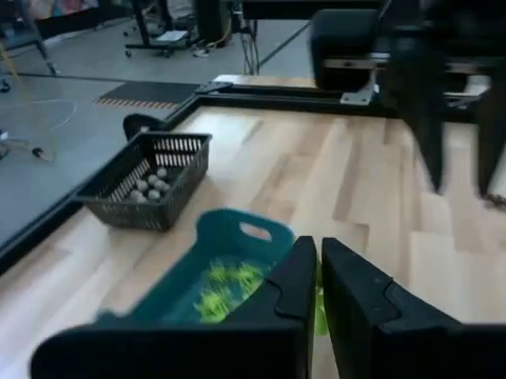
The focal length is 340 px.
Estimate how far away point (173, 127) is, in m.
0.60
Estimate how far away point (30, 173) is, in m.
2.15
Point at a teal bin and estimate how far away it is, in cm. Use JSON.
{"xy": [244, 243], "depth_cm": 33.5}
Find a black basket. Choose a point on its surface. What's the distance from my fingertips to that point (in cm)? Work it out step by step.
Where the fingertips would meet: pixel (319, 252), depth ≈ 11.0 cm
Black basket: pixel (173, 152), depth ≈ 48.4 cm
Ahead = object depth - fingertip depth = 48.4 - 11.0 = 37.4 cm
Right of the fingertips ≈ -17.2 cm
Down from the fingertips ≈ -7.7 cm
Distance = √(ahead² + right² + down²) = √(37.4² + (-17.2)² + (-7.7)²) = 41.9 cm
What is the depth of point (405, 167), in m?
0.47
